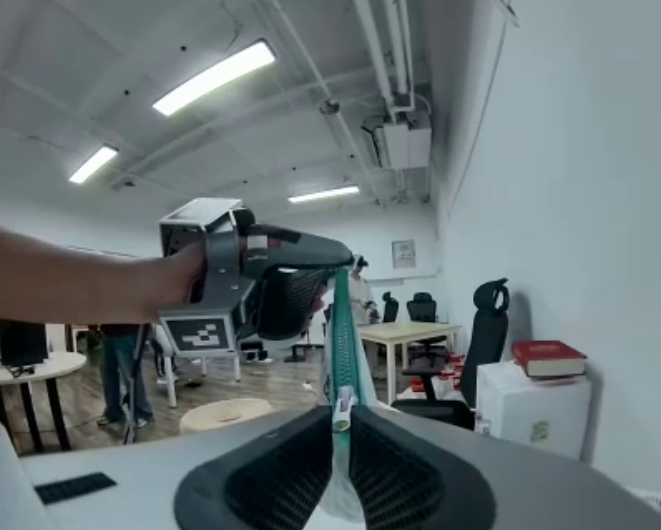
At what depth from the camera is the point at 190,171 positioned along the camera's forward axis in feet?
13.453

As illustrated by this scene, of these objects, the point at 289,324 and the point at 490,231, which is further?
the point at 490,231

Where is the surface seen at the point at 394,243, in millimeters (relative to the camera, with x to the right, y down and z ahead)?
(1279, -443, 4926)

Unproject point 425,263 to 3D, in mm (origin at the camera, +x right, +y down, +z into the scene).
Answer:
(1873, -48, 4718)

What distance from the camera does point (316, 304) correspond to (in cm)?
24.6

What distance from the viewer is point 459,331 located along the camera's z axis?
256.2 cm

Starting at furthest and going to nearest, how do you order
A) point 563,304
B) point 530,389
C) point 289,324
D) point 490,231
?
point 490,231
point 563,304
point 530,389
point 289,324

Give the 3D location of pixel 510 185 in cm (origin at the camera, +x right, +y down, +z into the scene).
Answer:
(87.4, -40.6, 104.1)

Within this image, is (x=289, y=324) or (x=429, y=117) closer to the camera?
(x=289, y=324)

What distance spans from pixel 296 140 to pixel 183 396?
12.325 feet

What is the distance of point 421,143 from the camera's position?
2.634 metres

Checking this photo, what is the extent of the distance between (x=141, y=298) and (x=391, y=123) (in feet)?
9.124

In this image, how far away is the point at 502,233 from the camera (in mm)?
1242

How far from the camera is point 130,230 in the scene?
421.5 centimetres

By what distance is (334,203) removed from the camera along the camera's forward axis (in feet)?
17.218

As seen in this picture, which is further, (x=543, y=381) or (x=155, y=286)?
(x=543, y=381)

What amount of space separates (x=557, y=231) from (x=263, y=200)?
17.178 ft

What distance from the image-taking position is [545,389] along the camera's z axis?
48.7cm

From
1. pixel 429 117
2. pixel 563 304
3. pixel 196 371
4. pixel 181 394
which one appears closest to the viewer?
pixel 563 304

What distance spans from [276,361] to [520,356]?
4.232 meters

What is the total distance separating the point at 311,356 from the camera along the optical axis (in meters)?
4.522

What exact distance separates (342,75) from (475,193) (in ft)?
6.040

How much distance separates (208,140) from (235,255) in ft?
12.382
